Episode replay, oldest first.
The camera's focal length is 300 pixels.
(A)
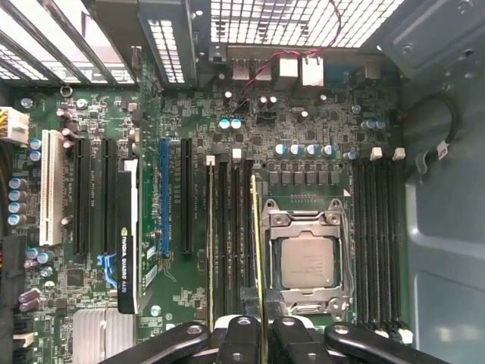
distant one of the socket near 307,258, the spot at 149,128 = socket near 307,258
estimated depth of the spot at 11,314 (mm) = 202
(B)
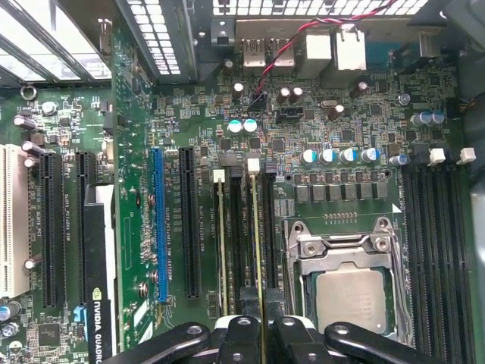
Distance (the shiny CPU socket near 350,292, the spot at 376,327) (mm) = 28
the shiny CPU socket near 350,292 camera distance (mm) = 184
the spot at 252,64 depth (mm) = 178
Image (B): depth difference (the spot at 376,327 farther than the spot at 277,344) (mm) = 82
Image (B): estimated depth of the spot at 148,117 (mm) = 164
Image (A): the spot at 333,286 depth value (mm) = 245
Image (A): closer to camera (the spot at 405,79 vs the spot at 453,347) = spot at 453,347
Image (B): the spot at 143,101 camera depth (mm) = 157
